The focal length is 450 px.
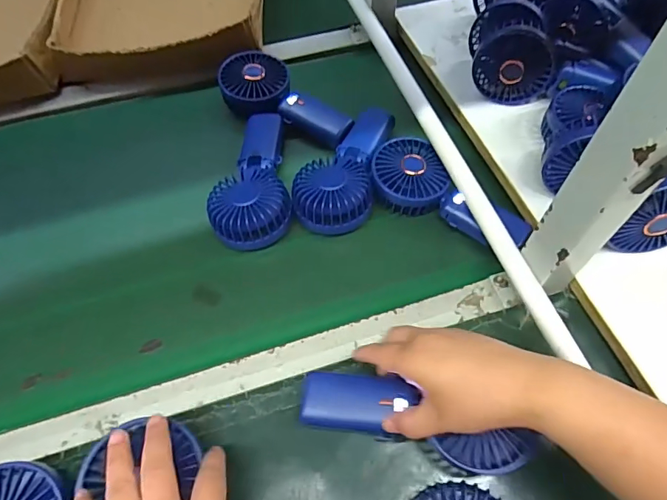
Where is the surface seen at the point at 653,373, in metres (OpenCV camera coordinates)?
(0.417, 0.161, 0.581)

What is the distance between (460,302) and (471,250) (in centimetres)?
6.1

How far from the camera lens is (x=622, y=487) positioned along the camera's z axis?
0.269 meters

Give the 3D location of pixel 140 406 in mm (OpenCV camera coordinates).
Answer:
(-169, 137, 402)

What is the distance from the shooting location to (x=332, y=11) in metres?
0.691

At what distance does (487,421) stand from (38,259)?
48.0cm

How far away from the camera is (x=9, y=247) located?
0.505 meters

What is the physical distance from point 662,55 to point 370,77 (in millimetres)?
411

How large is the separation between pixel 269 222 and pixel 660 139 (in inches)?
13.01

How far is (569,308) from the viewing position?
16.98 inches

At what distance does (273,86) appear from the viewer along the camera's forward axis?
567mm

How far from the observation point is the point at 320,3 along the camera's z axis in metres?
0.706

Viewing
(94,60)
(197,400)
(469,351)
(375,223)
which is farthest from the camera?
(94,60)

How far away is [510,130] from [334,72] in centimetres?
24.3

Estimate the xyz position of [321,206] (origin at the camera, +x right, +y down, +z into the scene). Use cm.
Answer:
(-1.2, -4.5, 46.5)

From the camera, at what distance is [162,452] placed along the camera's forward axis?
0.313 meters

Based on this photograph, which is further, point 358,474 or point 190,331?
point 190,331

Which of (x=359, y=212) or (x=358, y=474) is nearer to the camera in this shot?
(x=358, y=474)

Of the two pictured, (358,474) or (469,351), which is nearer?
(469,351)

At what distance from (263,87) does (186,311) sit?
0.292 meters

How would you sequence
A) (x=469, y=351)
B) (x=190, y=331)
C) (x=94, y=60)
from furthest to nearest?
1. (x=94, y=60)
2. (x=190, y=331)
3. (x=469, y=351)

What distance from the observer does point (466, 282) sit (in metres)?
0.464

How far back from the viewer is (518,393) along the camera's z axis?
0.939 feet
